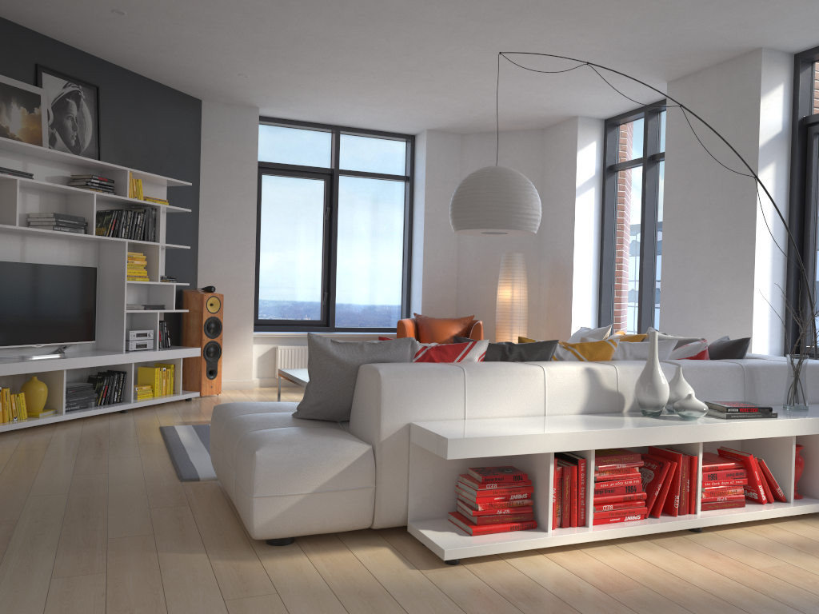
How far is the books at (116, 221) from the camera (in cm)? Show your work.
Endpoints: (119, 209), (114, 237)
Actual span ≈ 23.4 cm
Span in the image = √((119 - 114)² + (237 - 209)²) = 28 px
Focal length ≈ 710 px
Depth = focal length × actual span / span in the image = 710 × 23.4 / 28 = 593.4 cm
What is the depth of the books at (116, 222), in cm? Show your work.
Endpoints: (123, 209), (113, 237)
Actual span ≈ 24.6 cm
Span in the image = √((123 - 113)² + (237 - 209)²) = 30 px
Depth = focal length × actual span / span in the image = 710 × 24.6 / 30 = 582.2 cm
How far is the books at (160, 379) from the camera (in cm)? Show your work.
Endpoints: (160, 367), (161, 396)
Actual span ≈ 26.5 cm
Span in the image = √((161 - 160)² + (396 - 367)²) = 29 px
Depth = focal length × actual span / span in the image = 710 × 26.5 / 29 = 648.8 cm
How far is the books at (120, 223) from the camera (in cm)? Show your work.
Endpoints: (121, 209), (117, 237)
Actual span ≈ 24.1 cm
Span in the image = √((121 - 117)² + (237 - 209)²) = 28 px
Depth = focal length × actual span / span in the image = 710 × 24.1 / 28 = 611.1 cm
